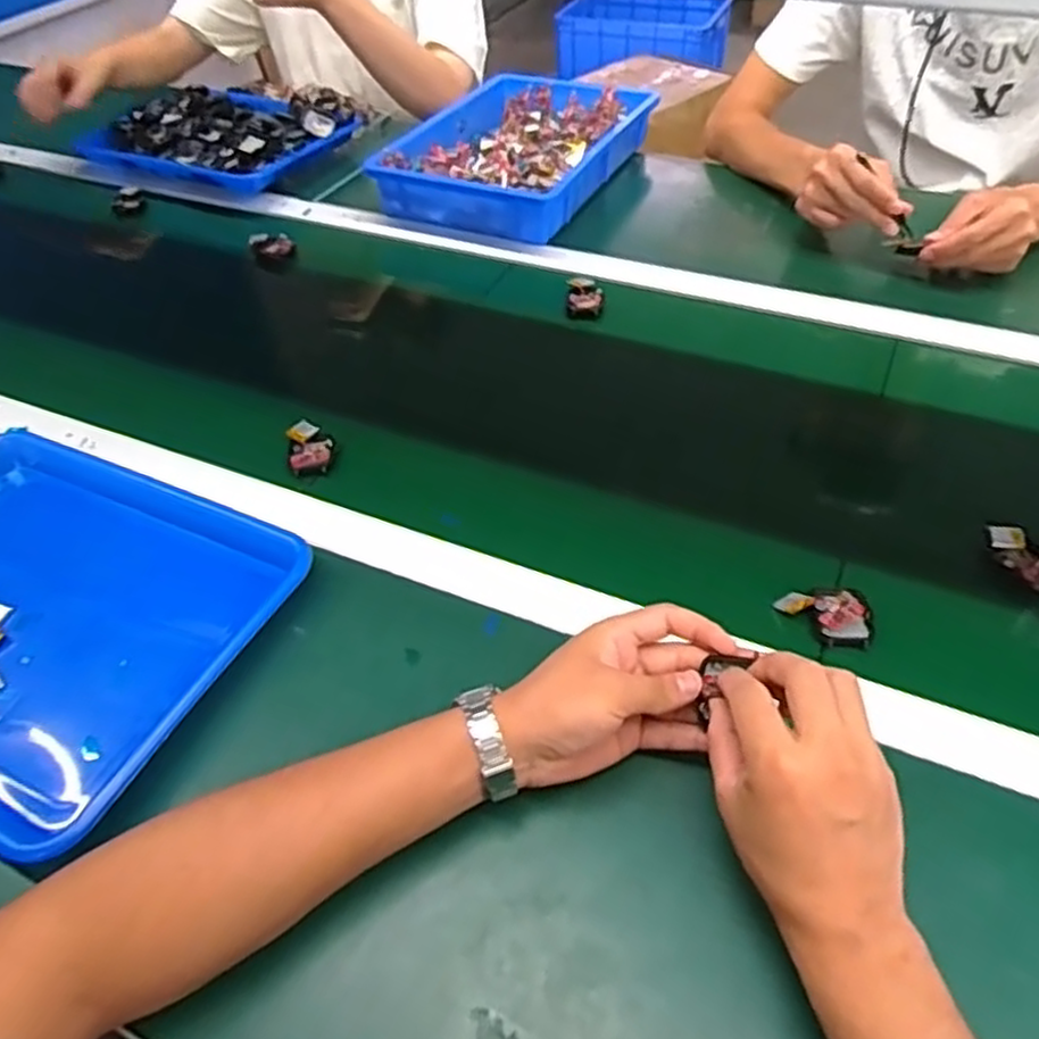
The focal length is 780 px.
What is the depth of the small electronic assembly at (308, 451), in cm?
66.4
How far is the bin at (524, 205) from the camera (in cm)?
97.0
